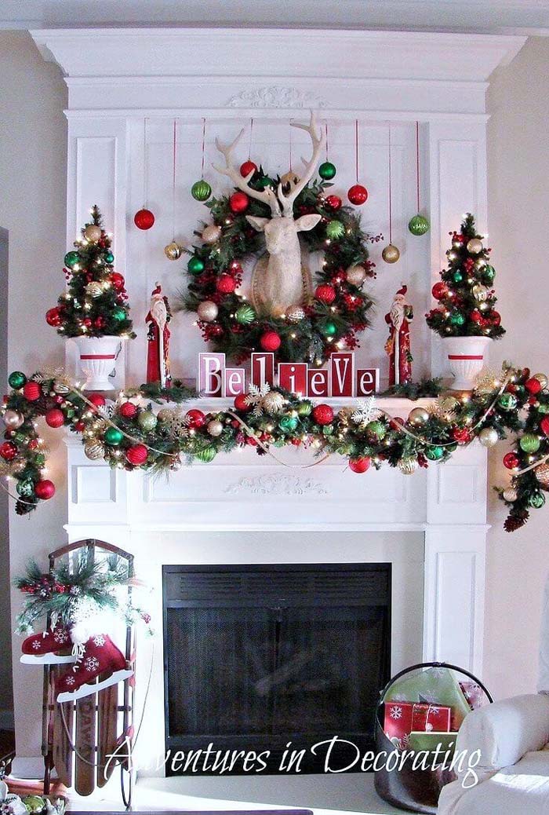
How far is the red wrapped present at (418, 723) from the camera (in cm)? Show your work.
Edges: (383, 722), (451, 726)
Physical span ≈ 26.0 cm
Span in pixels = √((451 − 383)² + (726 − 722)²) = 68 px
Focal length ≈ 700 px
Depth = focal length × physical span ÷ span in pixels = 700 × 26.0 ÷ 68 = 267.6 cm
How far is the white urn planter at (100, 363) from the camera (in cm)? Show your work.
Edges: (98, 337), (98, 391)
Physical span ≈ 20.0 cm
Span in pixels = 391 − 337 = 54 px
Depth = focal length × physical span ÷ span in pixels = 700 × 20.0 ÷ 54 = 259.3 cm
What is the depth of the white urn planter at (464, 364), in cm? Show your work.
Edges: (466, 336), (466, 391)
Physical span ≈ 20.7 cm
Span in pixels = 391 − 336 = 55 px
Depth = focal length × physical span ÷ span in pixels = 700 × 20.7 ÷ 55 = 263.5 cm
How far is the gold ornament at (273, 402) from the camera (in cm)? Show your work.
Edges: (272, 390), (272, 414)
Physical span ≈ 8.4 cm
Span in pixels = 414 − 390 = 24 px
Depth = focal length × physical span ÷ span in pixels = 700 × 8.4 ÷ 24 = 245.0 cm
